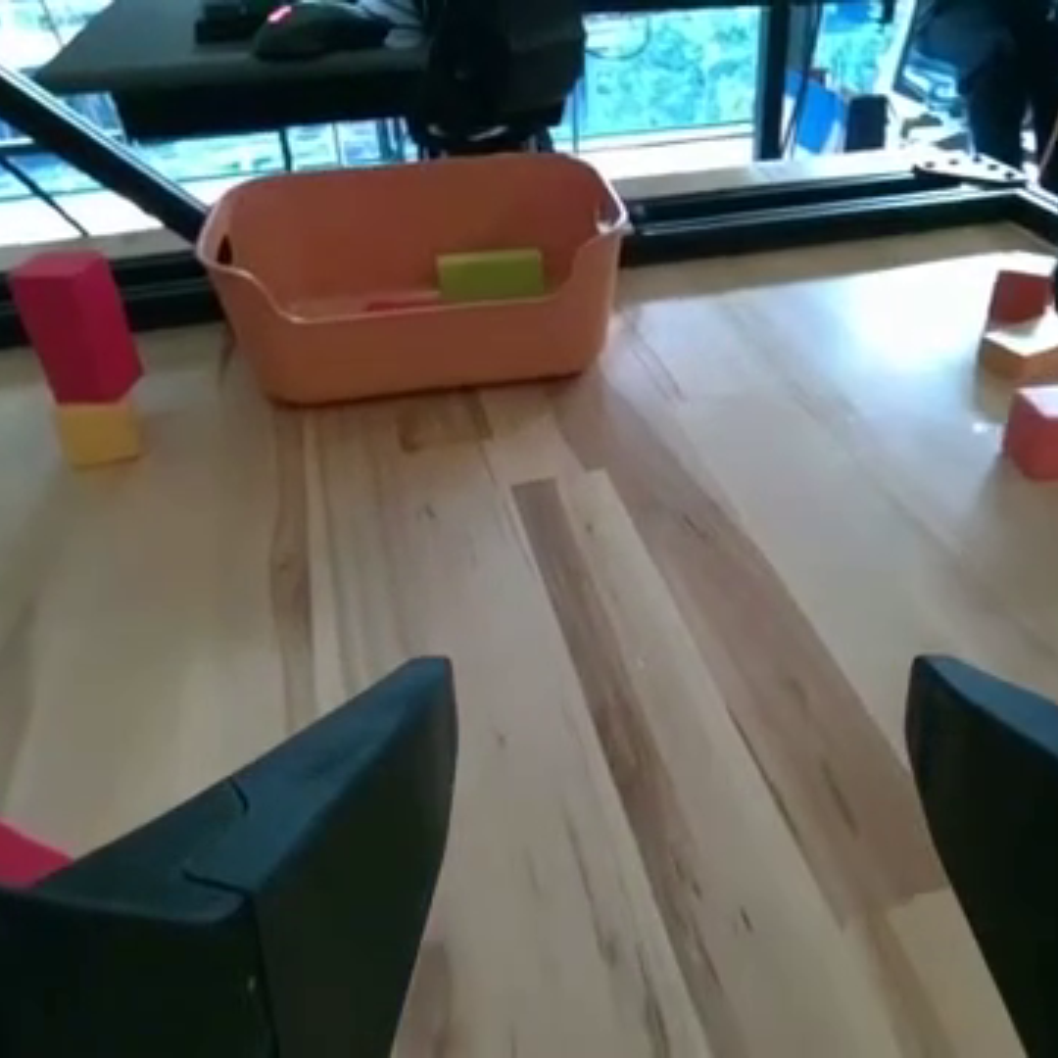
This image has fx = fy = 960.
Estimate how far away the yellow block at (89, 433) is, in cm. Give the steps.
True size ≈ 3.3 cm
Opposite edges: (60, 437), (136, 428)
Size in pixels = √((136 - 60)² + (437 - 428)²) = 77 px
Distance = focal length × true size / size in pixels = 960 × 3.3 / 77 = 41.1 cm
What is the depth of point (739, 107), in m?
3.341
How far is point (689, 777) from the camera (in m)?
0.296
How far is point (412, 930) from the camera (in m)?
0.090
